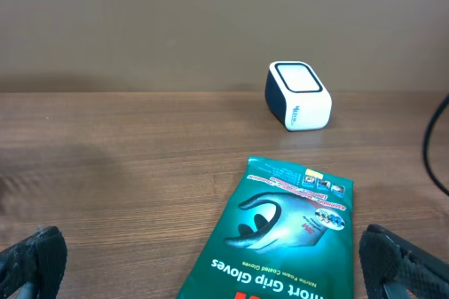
Q: With one ping from a sonar on the camera, would it pick up the echo off the green glove pack after the one off the white barcode scanner?
A: No
Q: Which way should the white barcode scanner slide to reach the nearer side edge of the photo, left or right?
A: Right
Q: Moving the white barcode scanner the greatest distance sideways to touch a side border, which border, left or right, would it touch?
A: Left
